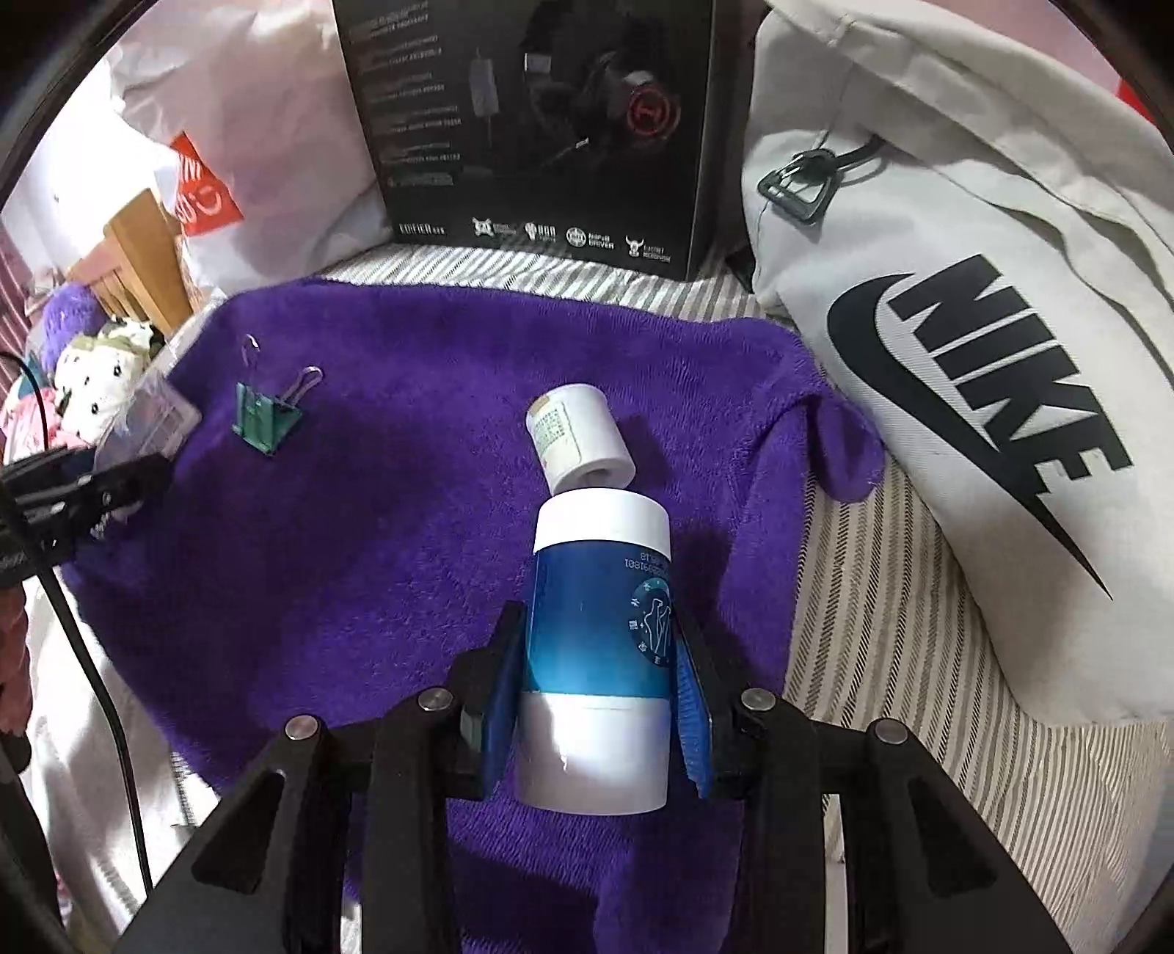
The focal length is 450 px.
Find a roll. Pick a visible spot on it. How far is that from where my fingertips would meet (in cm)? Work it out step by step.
Where the fingertips would meet: at (600, 623), depth ≈ 12.9 cm
Roll: at (579, 439), depth ≈ 13.7 cm
Ahead = object depth − fingertip depth = 13.7 − 12.9 = 0.8 cm
Right of the fingertips ≈ -0.7 cm
Down from the fingertips ≈ -5.5 cm
Total distance = √(ahead² + right² + down²) = √(0.8² + (-0.7)² + (-5.5)²) = 5.6 cm
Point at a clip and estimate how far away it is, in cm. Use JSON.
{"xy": [265, 418], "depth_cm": 16.6}
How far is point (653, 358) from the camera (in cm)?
15.9
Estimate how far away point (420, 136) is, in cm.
18.4
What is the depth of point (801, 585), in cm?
14.6
